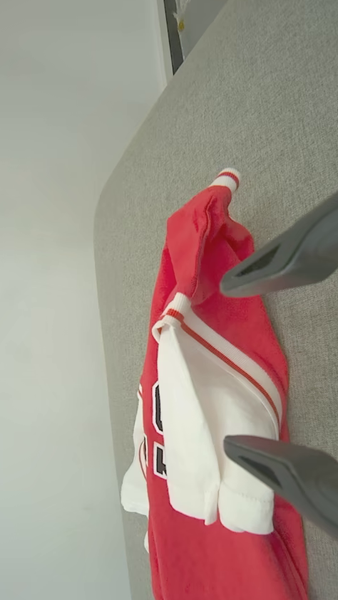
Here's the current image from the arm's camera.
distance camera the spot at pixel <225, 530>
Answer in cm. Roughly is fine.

19

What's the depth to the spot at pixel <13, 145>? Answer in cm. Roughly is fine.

69

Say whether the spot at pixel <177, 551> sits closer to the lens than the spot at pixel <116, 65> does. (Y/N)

Y.

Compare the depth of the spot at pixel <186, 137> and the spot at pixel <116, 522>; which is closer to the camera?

spot at pixel <186, 137>

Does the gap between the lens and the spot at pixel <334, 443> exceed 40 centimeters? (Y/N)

N.

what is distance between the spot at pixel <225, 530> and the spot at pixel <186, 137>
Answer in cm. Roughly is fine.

31

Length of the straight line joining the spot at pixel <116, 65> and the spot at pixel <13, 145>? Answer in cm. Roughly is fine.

33

